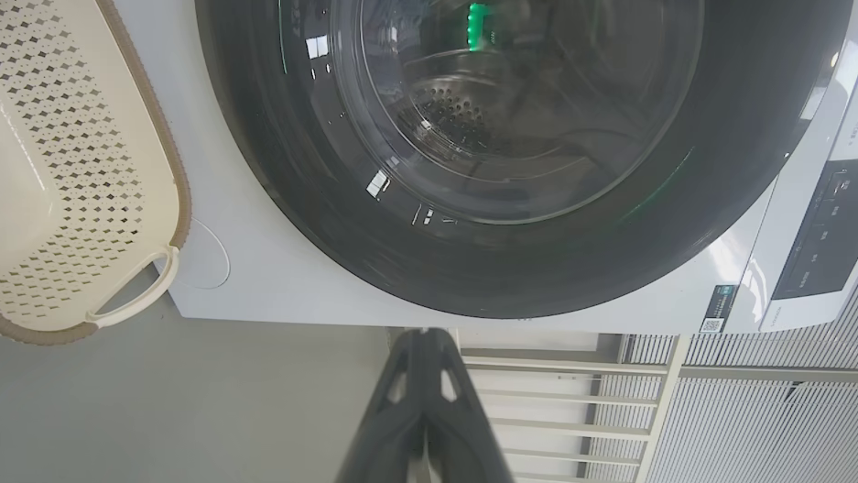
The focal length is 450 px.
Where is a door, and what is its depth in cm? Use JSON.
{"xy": [730, 144], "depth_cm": 34.0}
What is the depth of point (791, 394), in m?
1.41
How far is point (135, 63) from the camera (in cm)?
37.2
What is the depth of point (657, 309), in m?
0.47
